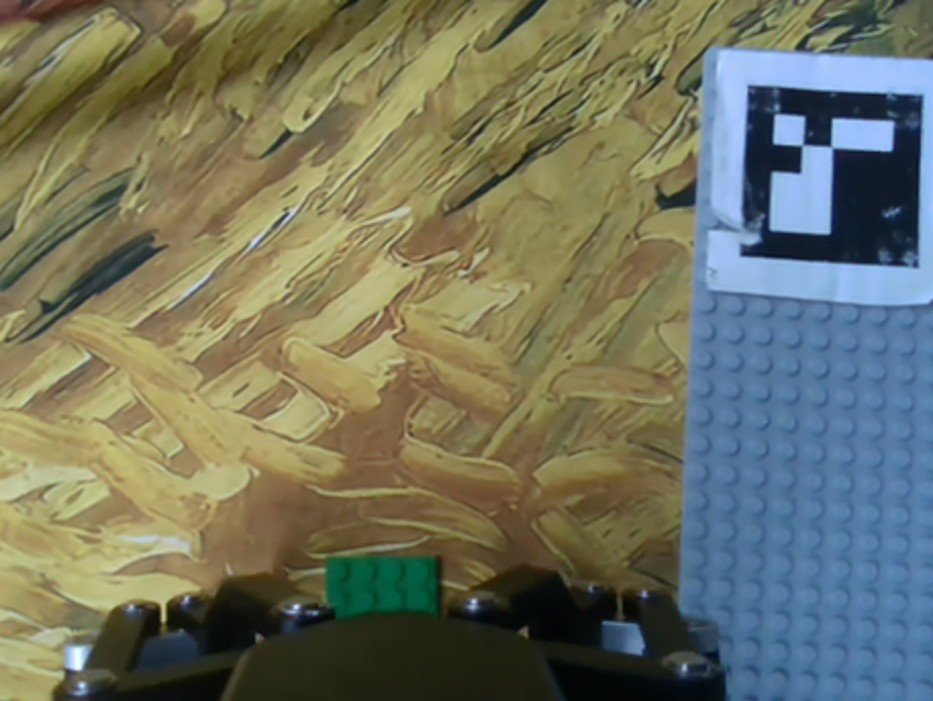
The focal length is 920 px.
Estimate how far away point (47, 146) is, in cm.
27.6
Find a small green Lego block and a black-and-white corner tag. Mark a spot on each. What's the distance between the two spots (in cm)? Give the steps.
Small green Lego block: at (382, 583), depth: about 26.2 cm
Black-and-white corner tag: at (825, 166), depth: about 26.5 cm
Difference in the image plane: about 17.4 cm
Depth difference = 26.5 - 26.2 = 0.3 cm
Total distance = sqrt(difference in the image plane^2 + depth difference^2) = sqrt(17.4^2 + 0.3^2) = 17.4 cm
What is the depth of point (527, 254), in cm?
26.9
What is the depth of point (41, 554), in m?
0.269
